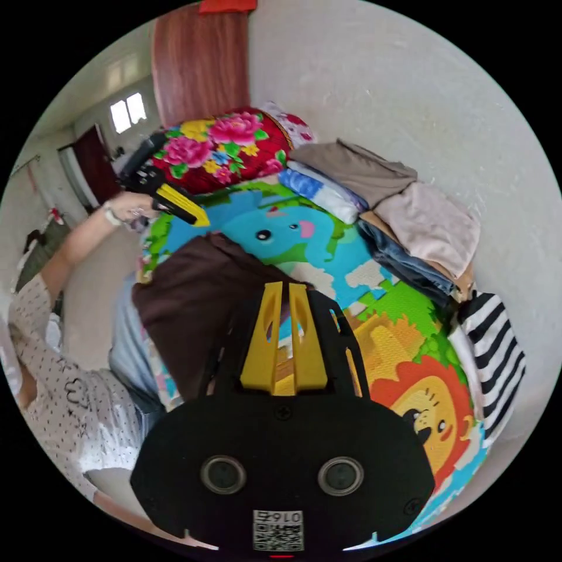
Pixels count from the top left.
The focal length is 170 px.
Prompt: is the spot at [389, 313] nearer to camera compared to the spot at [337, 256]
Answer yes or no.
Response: yes

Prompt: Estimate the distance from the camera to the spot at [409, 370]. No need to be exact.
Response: 33 centimetres

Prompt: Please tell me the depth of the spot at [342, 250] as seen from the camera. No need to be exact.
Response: 56 centimetres

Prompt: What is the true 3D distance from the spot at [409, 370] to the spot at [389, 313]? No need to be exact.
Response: 17 centimetres

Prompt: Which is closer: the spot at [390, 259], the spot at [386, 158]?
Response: the spot at [390, 259]

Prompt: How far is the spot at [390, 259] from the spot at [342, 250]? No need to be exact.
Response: 17 centimetres

